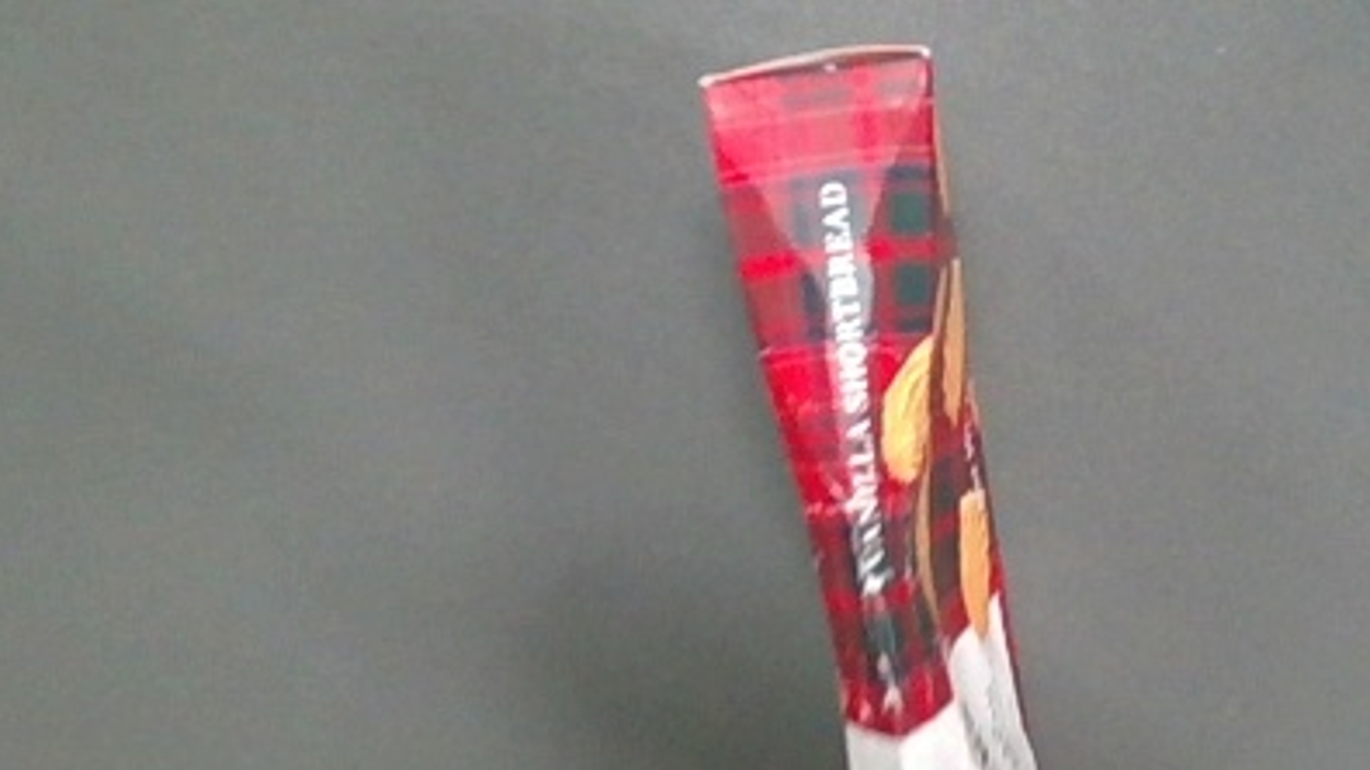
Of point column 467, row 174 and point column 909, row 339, point column 467, row 174 is lower.
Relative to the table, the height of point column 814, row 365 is 108 millimeters.
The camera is 349 millimeters above the table.
